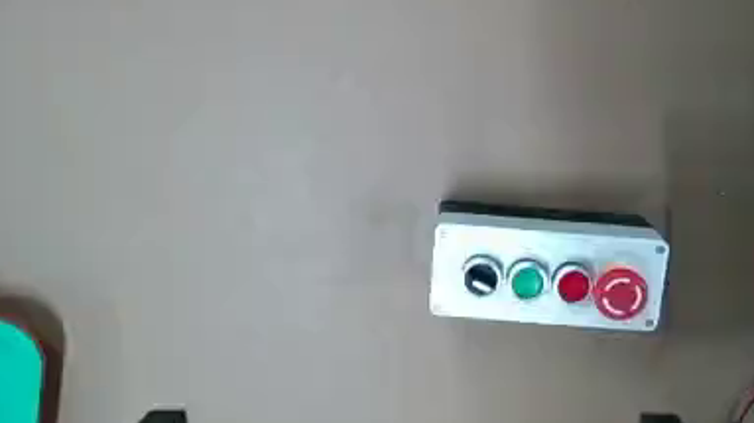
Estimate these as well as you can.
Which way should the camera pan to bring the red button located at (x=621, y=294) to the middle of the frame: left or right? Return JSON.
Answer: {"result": "right"}
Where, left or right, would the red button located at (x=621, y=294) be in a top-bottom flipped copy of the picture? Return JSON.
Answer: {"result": "right"}
